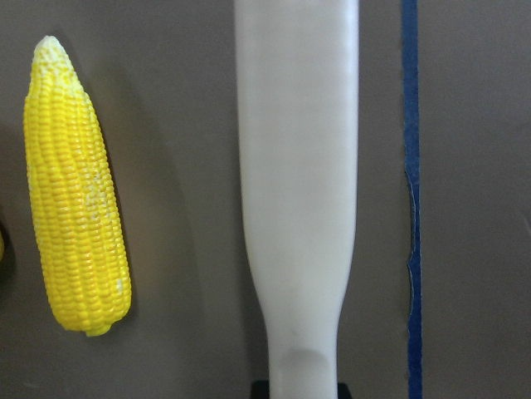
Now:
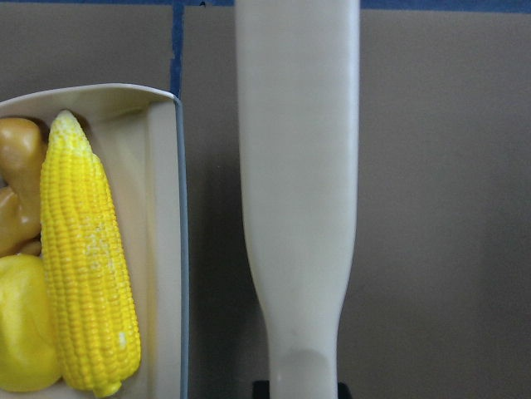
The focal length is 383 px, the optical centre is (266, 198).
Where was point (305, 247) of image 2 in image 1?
moved
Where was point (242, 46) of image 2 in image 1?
moved
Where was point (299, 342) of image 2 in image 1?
moved
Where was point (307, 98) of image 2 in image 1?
moved
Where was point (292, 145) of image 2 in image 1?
moved
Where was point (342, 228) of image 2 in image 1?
moved
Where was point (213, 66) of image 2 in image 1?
out of view
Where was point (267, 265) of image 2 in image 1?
moved
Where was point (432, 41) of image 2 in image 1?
out of view
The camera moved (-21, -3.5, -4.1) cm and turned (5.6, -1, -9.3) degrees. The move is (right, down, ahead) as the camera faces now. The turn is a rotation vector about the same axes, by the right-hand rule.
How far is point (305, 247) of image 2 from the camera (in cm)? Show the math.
Match in image 1: it moved, so can't triangulate
Estimated depth ≈ 12.6 cm
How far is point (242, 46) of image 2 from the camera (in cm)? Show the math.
Match in image 1: it moved, so can't triangulate
Estimated depth ≈ 12.5 cm
